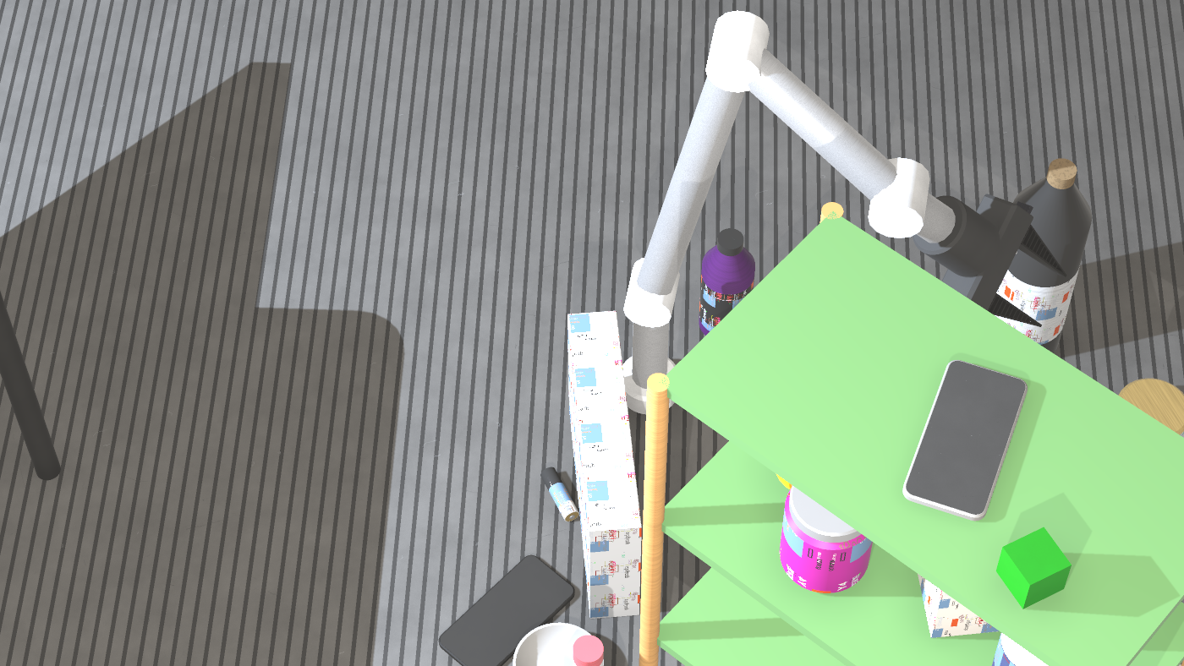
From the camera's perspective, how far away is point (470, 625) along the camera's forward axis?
8.694ft

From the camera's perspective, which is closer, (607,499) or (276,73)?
(607,499)

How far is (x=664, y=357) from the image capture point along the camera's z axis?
9.032 feet

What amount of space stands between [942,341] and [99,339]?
1.20m

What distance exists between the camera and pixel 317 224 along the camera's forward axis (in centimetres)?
297.5

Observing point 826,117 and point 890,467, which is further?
point 826,117

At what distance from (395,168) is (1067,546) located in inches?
51.40

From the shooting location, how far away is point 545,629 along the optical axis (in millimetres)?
2629

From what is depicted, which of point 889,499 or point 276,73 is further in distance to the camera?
point 276,73

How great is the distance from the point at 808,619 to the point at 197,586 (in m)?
0.82

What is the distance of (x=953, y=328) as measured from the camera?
2.06 m

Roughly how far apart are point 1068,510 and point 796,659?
1.601 ft

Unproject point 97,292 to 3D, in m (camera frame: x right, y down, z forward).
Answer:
(-0.591, -0.049, 2.917)

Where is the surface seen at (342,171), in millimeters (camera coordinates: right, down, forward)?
(-308, -199, 3021)

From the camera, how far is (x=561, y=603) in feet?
8.74

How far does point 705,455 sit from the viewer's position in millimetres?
2783

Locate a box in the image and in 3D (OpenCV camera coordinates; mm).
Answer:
(604, 465), at (13, 138, 2552)

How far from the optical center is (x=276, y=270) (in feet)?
9.63

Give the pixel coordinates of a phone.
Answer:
(965, 440)
